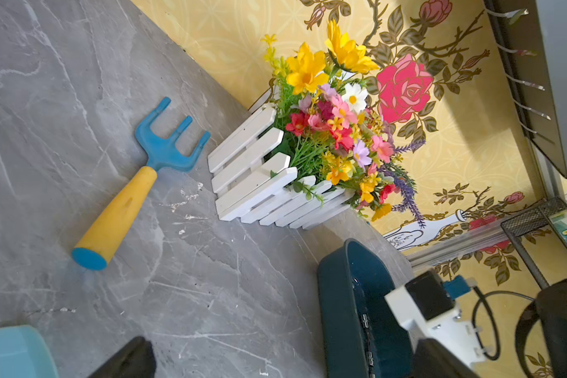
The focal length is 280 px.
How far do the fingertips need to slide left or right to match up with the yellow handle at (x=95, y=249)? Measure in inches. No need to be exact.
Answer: 5 inches left
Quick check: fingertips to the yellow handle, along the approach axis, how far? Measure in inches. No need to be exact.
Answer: 4 inches
